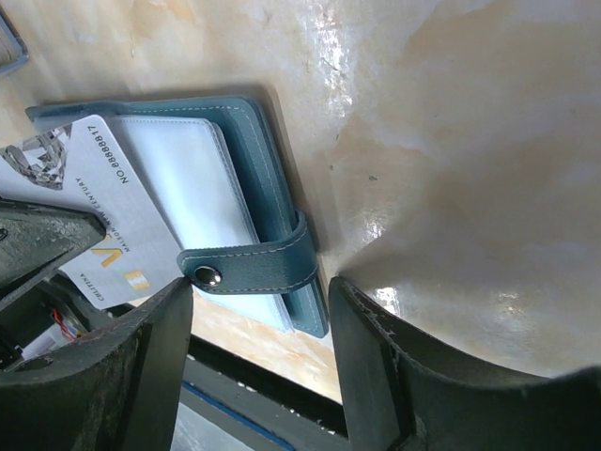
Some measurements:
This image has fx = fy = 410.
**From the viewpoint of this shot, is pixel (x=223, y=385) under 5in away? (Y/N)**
N

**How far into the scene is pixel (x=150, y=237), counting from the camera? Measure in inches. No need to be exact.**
Estimated at 7in.

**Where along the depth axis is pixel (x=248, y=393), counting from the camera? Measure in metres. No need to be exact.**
The camera is 0.29m from pixel (x=248, y=393).

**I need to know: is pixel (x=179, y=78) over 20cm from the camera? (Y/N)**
N

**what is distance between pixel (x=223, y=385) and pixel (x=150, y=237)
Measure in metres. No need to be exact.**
Roughly 0.19m.

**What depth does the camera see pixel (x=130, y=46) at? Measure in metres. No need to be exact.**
0.13m or so.

